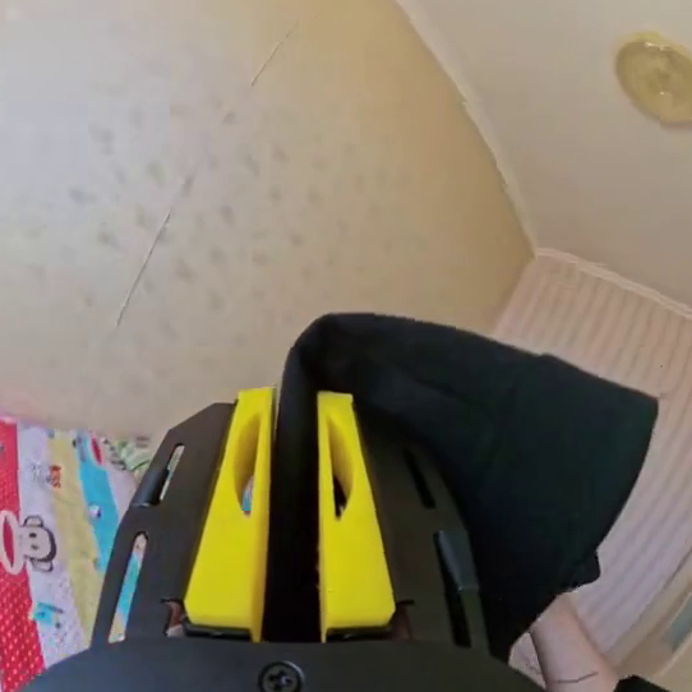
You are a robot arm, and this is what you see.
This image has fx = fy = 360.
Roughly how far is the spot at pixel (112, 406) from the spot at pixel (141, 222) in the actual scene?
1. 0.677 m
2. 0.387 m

1. 0.677 m

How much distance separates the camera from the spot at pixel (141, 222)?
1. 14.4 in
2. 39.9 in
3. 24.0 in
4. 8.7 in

2. 39.9 in

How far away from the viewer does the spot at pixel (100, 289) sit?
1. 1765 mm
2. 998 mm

2. 998 mm

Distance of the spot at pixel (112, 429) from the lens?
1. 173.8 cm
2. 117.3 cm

2. 117.3 cm

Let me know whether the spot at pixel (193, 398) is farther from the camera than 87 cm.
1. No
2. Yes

2. Yes

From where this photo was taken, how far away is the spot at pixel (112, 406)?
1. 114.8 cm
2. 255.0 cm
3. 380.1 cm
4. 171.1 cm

1. 114.8 cm

